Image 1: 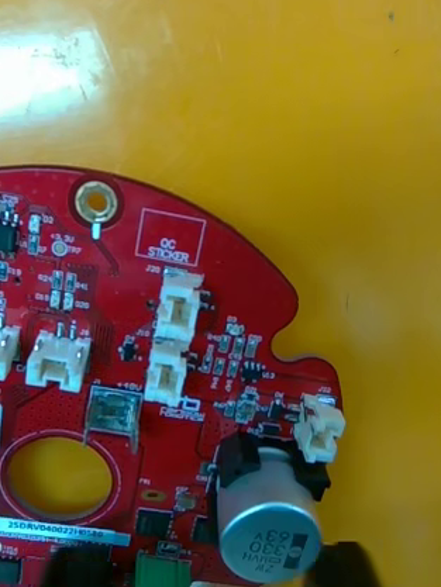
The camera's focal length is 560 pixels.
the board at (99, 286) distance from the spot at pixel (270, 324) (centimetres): 2.7
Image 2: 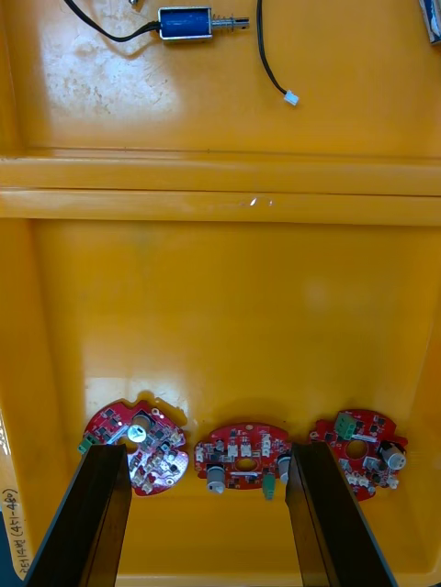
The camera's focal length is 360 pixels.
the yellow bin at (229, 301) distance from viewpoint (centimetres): 27.1
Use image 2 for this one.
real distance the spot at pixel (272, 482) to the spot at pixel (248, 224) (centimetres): 22.9
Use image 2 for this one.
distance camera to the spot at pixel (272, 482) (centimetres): 31.8
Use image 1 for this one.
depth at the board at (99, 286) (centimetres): 8.2
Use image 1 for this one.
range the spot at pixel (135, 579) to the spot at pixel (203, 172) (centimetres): 7.1
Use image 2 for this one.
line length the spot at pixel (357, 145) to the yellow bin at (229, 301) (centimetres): 13.8
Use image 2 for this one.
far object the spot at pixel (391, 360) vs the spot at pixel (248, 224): spot at pixel (391, 360)
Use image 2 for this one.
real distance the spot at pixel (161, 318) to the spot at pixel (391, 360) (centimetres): 18.8
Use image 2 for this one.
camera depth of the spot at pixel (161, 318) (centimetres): 27.5
